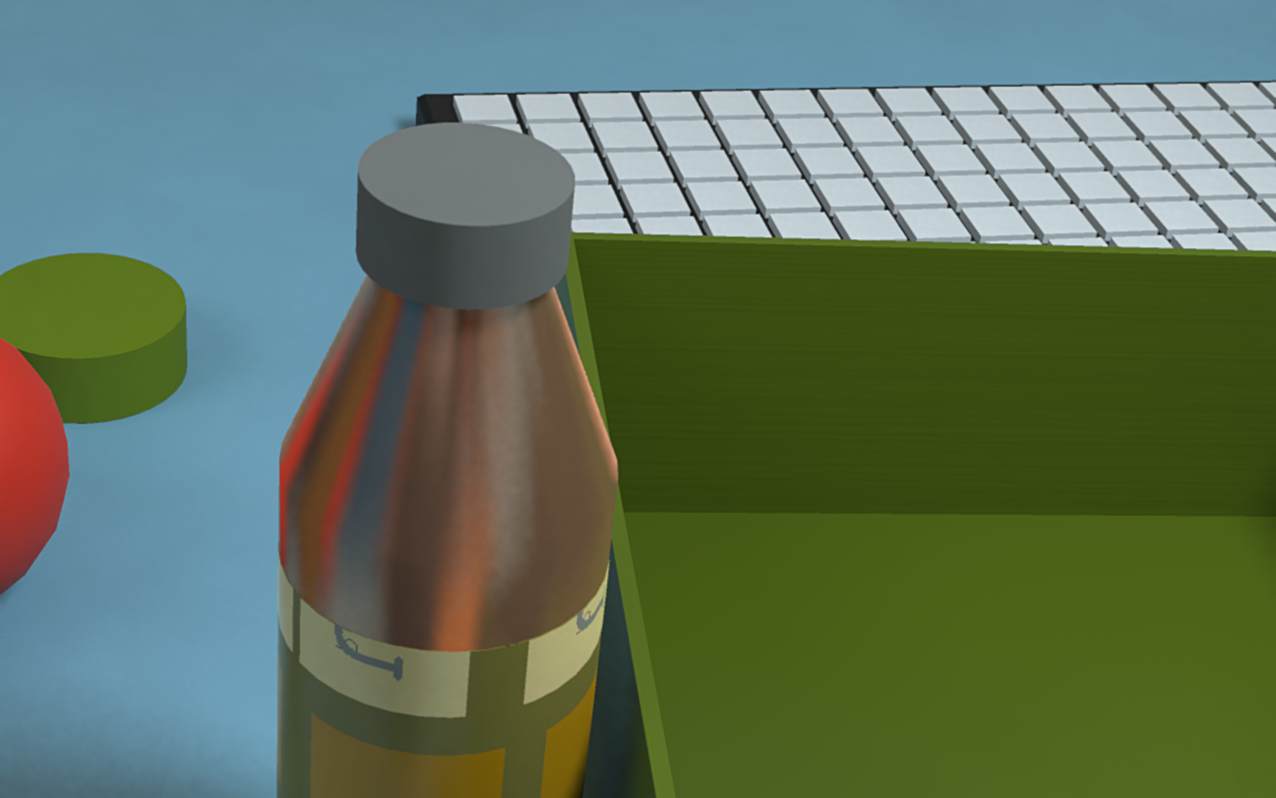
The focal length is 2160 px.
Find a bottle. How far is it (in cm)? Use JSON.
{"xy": [446, 493], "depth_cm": 30.2}
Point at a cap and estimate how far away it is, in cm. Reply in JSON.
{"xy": [98, 332], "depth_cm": 51.4}
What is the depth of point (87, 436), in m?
0.511
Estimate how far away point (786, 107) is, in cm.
65.7
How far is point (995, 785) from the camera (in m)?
0.437
